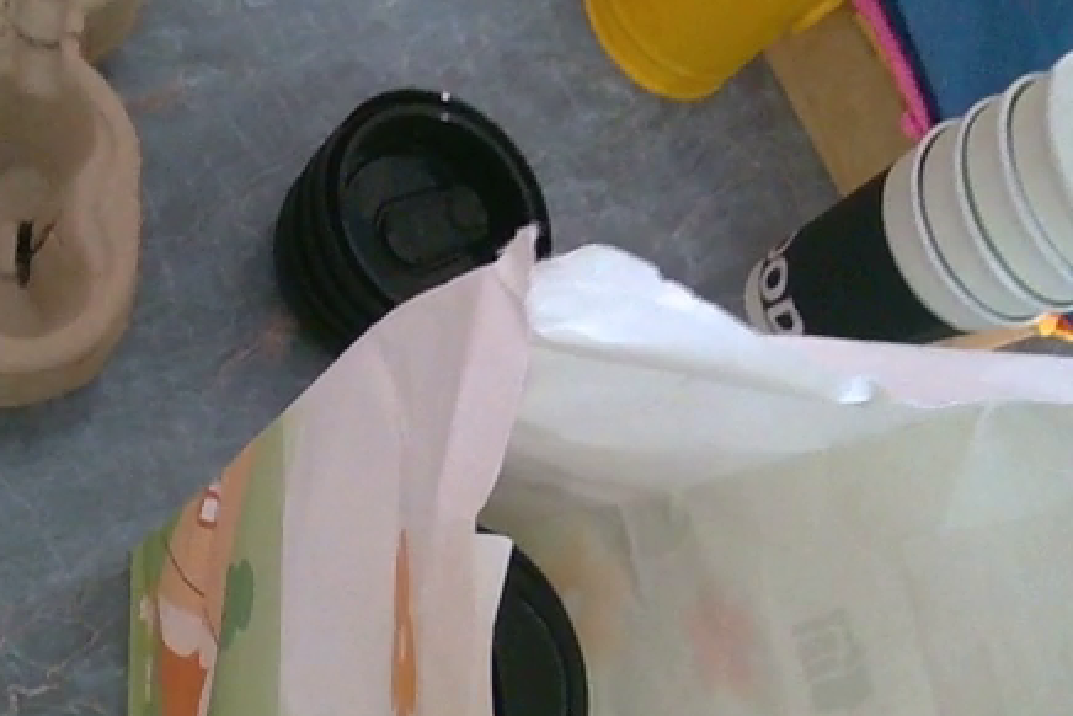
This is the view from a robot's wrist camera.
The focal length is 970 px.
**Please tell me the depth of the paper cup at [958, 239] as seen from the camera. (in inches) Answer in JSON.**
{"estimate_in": 14.1}

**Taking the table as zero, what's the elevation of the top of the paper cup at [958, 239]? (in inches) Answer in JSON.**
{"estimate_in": 5.0}

